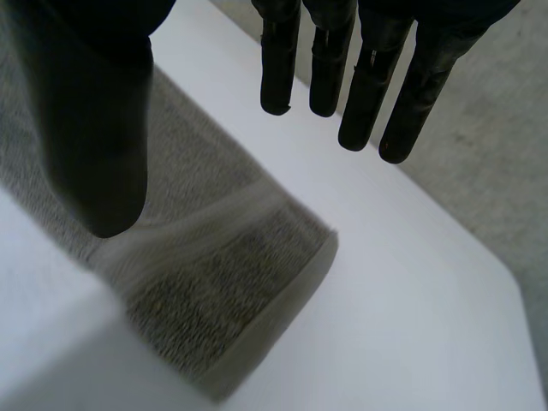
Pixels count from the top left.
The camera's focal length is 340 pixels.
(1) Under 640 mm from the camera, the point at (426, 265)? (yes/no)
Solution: yes
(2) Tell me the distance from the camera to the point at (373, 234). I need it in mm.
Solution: about 399 mm
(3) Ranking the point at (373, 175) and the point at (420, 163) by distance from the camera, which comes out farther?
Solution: the point at (420, 163)
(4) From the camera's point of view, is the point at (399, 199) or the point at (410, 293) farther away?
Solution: the point at (399, 199)
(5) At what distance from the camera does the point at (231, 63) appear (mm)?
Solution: about 550 mm
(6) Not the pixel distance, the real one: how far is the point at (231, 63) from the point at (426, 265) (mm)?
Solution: about 422 mm
